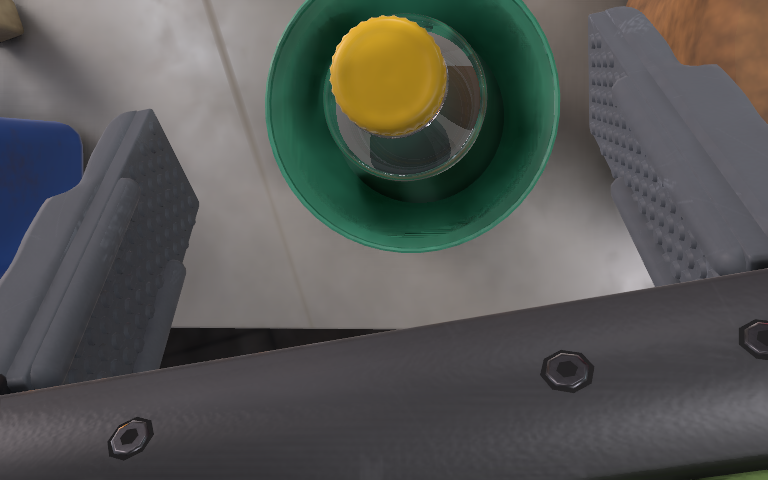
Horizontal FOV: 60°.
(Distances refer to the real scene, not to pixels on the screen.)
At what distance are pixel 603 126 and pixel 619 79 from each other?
0.02 meters

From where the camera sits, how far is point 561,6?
0.38 meters

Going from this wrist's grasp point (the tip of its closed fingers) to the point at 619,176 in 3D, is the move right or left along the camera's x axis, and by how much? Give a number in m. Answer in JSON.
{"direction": "right", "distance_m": 0.049}

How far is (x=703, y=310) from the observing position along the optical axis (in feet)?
0.21

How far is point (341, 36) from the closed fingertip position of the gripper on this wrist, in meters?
0.21

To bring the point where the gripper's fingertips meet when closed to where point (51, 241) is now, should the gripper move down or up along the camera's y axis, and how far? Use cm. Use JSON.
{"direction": "down", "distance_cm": 2.8}

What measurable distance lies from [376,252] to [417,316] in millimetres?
47

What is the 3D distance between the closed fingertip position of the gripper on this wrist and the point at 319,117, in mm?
221

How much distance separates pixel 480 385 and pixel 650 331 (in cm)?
1.7

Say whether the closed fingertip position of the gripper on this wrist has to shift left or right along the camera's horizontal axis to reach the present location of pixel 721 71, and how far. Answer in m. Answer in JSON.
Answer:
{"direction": "right", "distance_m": 0.058}

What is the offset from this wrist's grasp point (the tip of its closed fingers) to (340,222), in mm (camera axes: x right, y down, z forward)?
(-18, 20, 157)

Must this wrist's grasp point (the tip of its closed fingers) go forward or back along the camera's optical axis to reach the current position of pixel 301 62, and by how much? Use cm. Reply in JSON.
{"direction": "forward", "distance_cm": 16.7}

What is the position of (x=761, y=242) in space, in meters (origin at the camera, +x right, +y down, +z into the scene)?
(0.046, 0.000, 0.081)

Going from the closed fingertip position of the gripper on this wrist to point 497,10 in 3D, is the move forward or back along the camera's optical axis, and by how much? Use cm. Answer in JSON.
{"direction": "forward", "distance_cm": 15.0}

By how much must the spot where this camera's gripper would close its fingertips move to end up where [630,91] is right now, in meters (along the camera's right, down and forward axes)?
(0.044, 0.003, -0.038)

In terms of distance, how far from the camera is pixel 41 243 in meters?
0.11

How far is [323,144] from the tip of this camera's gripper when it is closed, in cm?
21.9

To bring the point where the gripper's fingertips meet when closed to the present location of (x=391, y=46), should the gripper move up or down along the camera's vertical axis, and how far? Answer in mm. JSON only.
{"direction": "up", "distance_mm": 23}

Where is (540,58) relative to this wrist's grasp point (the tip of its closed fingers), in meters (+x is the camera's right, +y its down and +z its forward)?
(0.070, -0.051, 0.140)

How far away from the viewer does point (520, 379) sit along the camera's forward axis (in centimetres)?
6.2
